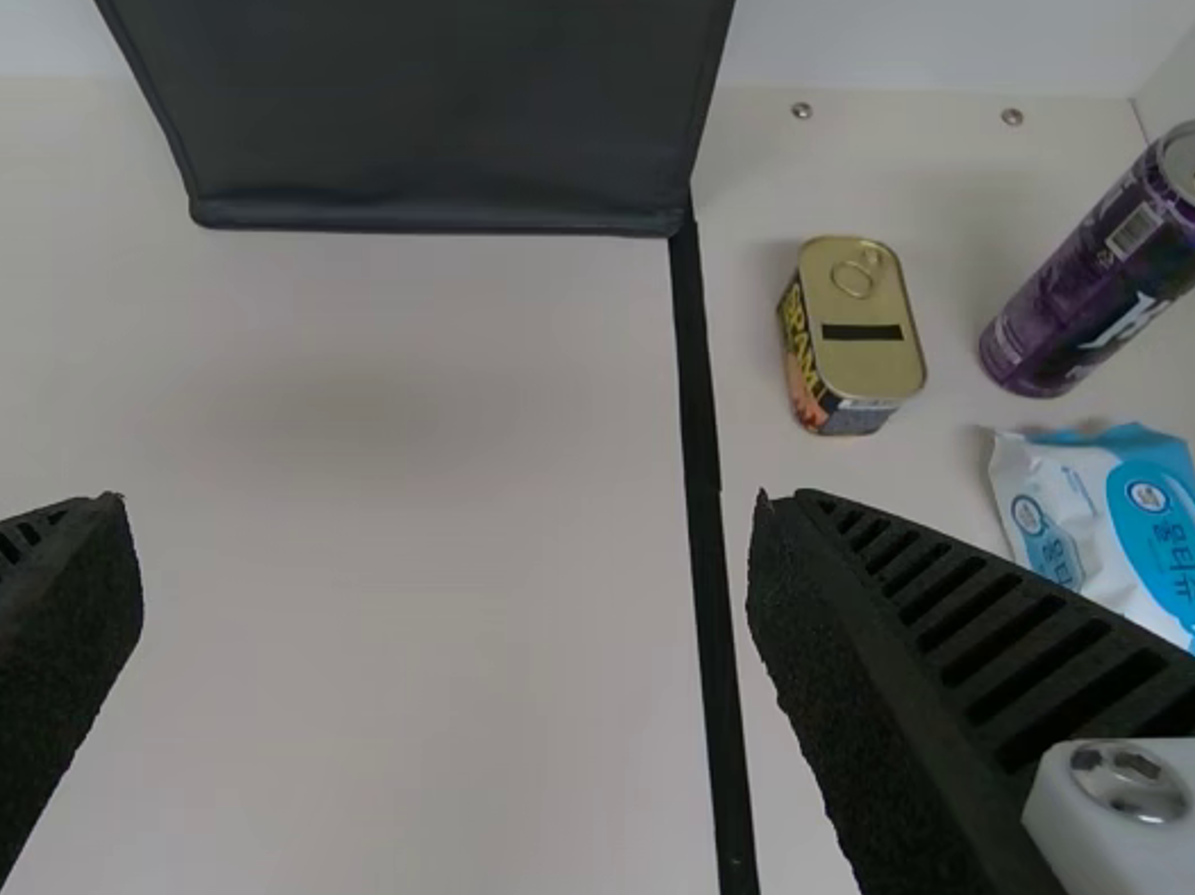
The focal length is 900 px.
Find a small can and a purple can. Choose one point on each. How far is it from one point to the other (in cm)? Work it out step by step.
Small can: pixel (853, 335), depth ≈ 46.0 cm
Purple can: pixel (1118, 262), depth ≈ 40.2 cm
Gap across the image ≈ 10.3 cm
Depth gap = 46.0 − 40.2 = 5.8 cm
Straight-line distance = √(gap across the image² + depth gap²) = √(10.3² + 5.8²) = 11.8 cm
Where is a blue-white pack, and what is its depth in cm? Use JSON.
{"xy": [1121, 525], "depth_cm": 40.8}
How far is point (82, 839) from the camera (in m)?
0.397
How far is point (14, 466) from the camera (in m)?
0.472
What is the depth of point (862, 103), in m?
0.592
